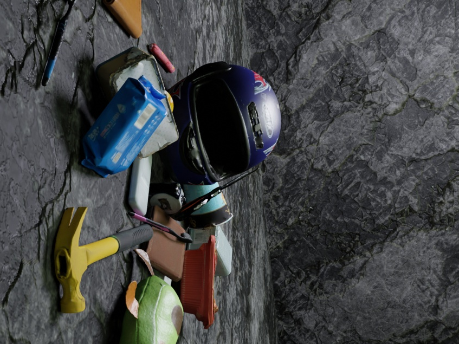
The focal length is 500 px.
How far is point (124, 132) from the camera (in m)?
0.703
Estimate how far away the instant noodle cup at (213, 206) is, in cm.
120.4
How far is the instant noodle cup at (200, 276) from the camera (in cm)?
107.0
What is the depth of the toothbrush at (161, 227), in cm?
92.0
